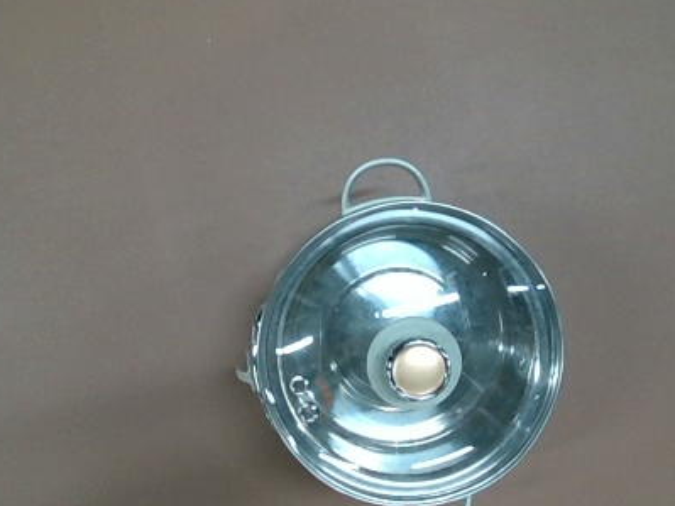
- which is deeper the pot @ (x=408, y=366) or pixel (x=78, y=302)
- pixel (x=78, y=302)
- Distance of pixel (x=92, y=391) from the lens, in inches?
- 24.7 inches
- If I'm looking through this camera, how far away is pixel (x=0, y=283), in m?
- 0.629 metres
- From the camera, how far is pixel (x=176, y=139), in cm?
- 62.9 centimetres
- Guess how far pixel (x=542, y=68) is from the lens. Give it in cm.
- 62.7 centimetres
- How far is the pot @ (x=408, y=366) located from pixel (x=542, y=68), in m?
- 0.341 metres
